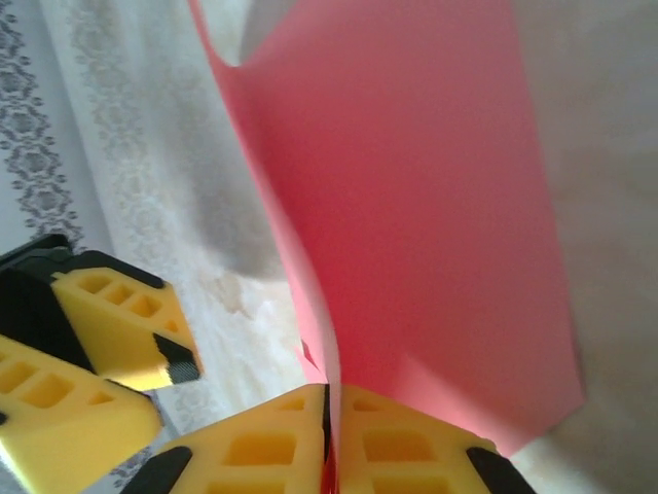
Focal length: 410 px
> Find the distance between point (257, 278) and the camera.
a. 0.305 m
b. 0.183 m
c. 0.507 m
b. 0.183 m
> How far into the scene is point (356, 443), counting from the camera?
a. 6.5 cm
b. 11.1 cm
a. 6.5 cm
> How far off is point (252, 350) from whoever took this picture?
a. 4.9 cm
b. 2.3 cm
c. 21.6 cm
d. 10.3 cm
c. 21.6 cm
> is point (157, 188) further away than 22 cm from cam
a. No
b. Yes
b. Yes
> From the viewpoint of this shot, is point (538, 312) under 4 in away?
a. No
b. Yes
b. Yes
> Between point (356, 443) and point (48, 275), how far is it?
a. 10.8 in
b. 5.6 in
b. 5.6 in
